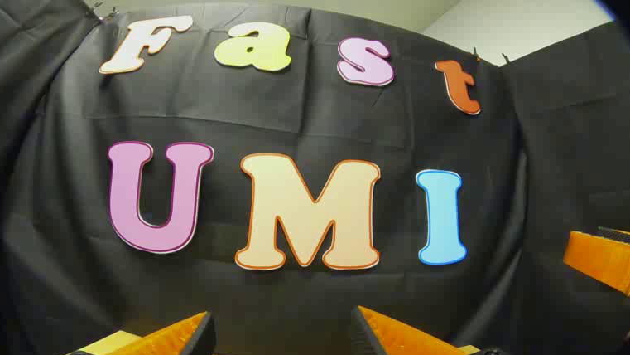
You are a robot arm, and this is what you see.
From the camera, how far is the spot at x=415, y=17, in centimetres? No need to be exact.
The camera is 195 centimetres from the spot at x=415, y=17.
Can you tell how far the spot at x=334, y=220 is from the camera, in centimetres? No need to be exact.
Approximately 59 centimetres.
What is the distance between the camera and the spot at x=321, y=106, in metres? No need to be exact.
The depth is 0.69 metres.
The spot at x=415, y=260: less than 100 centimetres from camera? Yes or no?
Yes
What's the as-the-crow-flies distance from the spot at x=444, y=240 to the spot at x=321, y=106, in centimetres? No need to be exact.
52 centimetres
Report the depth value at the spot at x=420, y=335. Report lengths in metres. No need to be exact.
Close to 0.10 metres.
